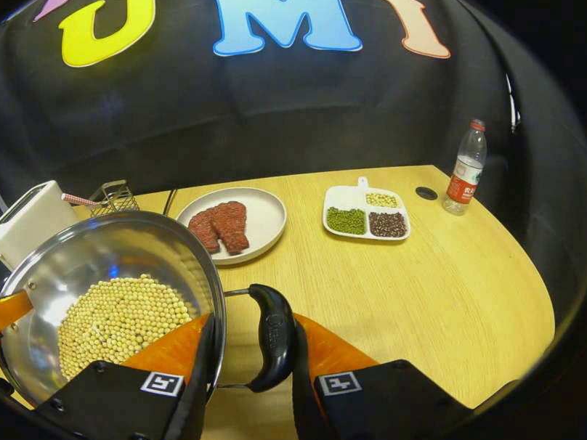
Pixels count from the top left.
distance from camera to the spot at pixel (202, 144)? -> 20.6 inches
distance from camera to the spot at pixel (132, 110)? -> 16.2 inches
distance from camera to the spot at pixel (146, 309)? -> 6.9 inches
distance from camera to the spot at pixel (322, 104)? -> 20.1 inches
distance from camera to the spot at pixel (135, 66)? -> 13.2 inches
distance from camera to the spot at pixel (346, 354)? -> 3.5 inches
